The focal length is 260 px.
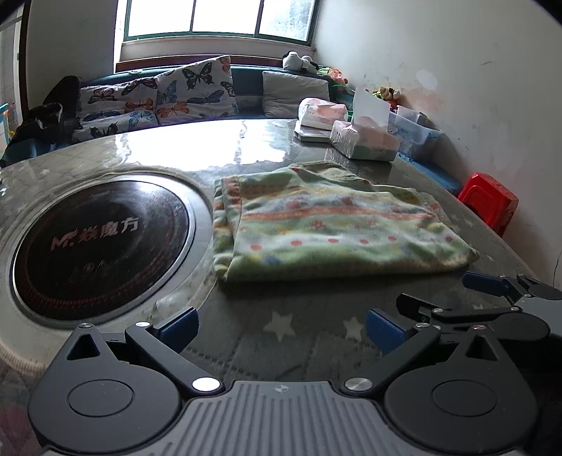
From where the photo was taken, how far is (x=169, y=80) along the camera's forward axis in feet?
4.55

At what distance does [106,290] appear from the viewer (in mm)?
185

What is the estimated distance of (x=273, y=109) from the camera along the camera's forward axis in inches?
70.19

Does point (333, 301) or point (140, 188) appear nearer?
point (333, 301)

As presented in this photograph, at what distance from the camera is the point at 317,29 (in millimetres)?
2179

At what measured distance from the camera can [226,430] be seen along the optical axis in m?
0.05

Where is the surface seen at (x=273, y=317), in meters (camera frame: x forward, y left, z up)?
(0.195, 0.008, -0.055)

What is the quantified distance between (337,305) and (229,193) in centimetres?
16.1

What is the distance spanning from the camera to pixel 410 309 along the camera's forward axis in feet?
0.61

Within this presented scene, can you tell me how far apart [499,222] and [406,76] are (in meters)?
1.31

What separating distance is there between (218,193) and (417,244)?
23.5 centimetres

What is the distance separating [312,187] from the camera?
0.31 meters

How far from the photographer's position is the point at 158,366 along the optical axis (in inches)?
2.69

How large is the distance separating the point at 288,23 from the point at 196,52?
43.26 inches

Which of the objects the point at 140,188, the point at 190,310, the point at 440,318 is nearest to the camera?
the point at 190,310

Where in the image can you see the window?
(217, 17)

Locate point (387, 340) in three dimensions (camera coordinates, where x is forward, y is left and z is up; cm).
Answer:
(10.8, -4.8, -4.3)

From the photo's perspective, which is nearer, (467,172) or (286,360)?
(286,360)

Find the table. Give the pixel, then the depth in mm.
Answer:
[302,336], 186 mm
